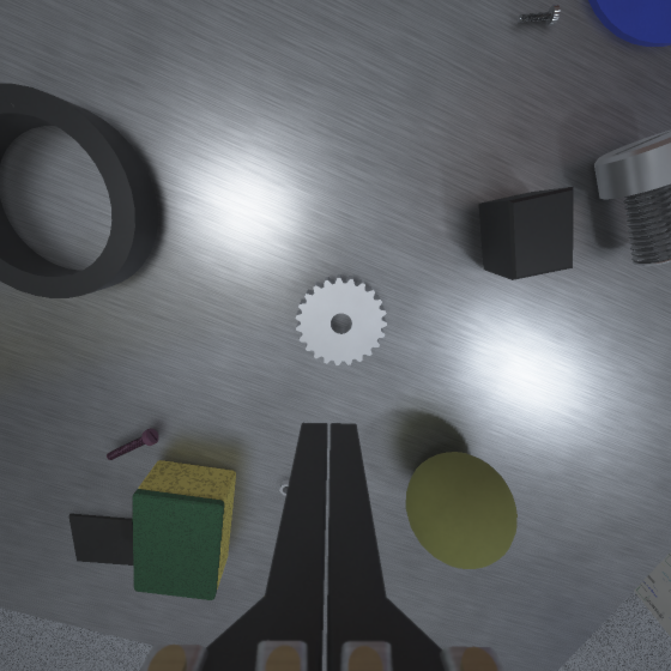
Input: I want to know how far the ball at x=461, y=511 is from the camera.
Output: 7.6 in.
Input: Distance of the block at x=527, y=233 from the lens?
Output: Approximately 6.5 in.
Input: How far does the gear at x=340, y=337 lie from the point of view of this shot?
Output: Somewhere near 8.2 in.
